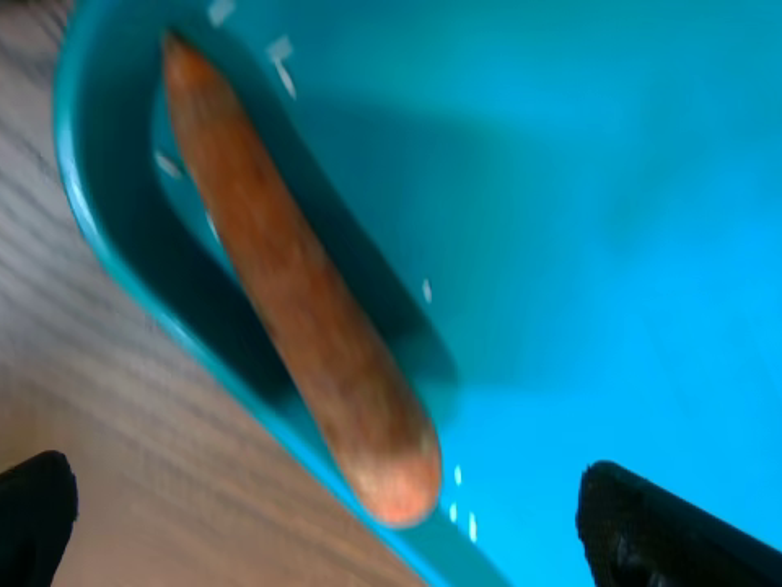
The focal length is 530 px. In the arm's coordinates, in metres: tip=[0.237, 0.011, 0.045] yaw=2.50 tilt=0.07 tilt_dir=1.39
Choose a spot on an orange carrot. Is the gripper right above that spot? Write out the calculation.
Orange carrot: at (362, 401)
Going straight down, the gripper lands at: (321, 379)
Gap right in the picture: about 0.009 m
Gap up in the picture: about -0.006 m
Picture right, in the arm's axes = (cos(yaw), sin(yaw)) = (cos(2.50), sin(2.50)) = (-0.801, 0.598)
Picture up, in the arm's axes = (-sin(yaw), cos(yaw)) = (-0.598, -0.801)
Move = gap right * picture right + gap up * picture up = 0.009 * (-0.801, 0.598) + (-0.006) * (-0.598, -0.801) = (-0.004, 0.010) m
New position = tip + move = (0.237, 0.011) + (-0.004, 0.010) = (0.233, 0.021) m
Distance to move = sqrt((-0.004)^2 + 0.010^2) = 0.011 m
Lined up (within 0.02 m)? 0.011 < 0.02, so yes
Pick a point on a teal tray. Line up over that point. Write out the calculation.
Teal tray: at (564, 162)
Going straight down, the gripper lands at: (321, 379)
Gap right in the picture: about 0.055 m
Gap up in the picture: about 0.043 m
Picture right, in the arm's axes = (cos(yaw), sin(yaw)) = (cos(2.50), sin(2.50)) = (-0.801, 0.598)
Picture up, in the arm's axes = (-sin(yaw), cos(yaw)) = (-0.598, -0.801)
Move = gap right * picture right + gap up * picture up = 0.055 * (-0.801, 0.598) + 0.043 * (-0.598, -0.801) = (-0.070, -0.002) m
New position = tip + move = (0.237, 0.011) + (-0.070, -0.002) = (0.167, 0.009) m
Distance to move = sqrt((-0.070)^2 + (-0.002)^2) = 0.070 m
Lined up before the move (within 0.02 m)? 0.070 >= 0.02, so no
